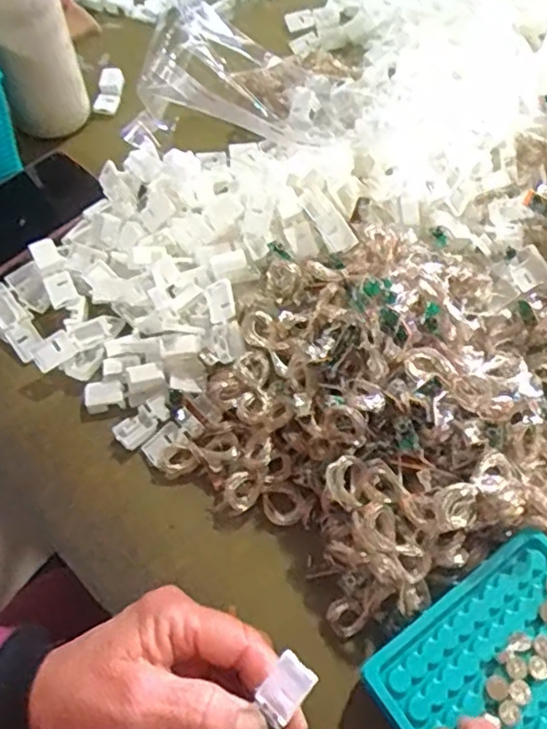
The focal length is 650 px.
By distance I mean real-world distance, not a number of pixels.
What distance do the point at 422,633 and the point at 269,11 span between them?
1.957 ft

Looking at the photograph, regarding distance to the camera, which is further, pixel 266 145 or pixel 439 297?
pixel 266 145

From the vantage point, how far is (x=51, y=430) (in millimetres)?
444

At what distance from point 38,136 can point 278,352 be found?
317 mm

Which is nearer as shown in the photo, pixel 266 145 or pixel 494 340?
pixel 494 340

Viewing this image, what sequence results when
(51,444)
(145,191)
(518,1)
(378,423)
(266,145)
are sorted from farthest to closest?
(518,1)
(266,145)
(145,191)
(51,444)
(378,423)

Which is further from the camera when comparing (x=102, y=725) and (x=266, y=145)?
(x=266, y=145)

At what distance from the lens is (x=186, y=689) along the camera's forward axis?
0.299m

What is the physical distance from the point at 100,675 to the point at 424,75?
486 millimetres

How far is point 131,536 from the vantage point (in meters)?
0.413

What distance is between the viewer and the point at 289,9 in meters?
0.658

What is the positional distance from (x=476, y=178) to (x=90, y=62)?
15.57 inches

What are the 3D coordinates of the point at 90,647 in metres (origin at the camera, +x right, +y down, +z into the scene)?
(-0.085, 0.132, 0.314)

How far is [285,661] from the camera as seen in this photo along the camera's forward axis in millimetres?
311

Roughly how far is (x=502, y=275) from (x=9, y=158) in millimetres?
391

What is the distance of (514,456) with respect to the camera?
0.386 meters

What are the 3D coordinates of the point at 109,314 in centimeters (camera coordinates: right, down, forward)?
(-11.9, -3.7, 47.9)

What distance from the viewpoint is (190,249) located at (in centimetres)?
47.5

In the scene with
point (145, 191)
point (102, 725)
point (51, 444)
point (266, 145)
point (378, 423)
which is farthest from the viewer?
point (266, 145)

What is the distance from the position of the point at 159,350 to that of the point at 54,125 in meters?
0.256

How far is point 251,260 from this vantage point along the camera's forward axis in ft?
1.537

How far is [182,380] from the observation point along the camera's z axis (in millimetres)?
437

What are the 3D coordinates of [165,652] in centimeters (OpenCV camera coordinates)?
(-5.1, 13.7, 31.7)
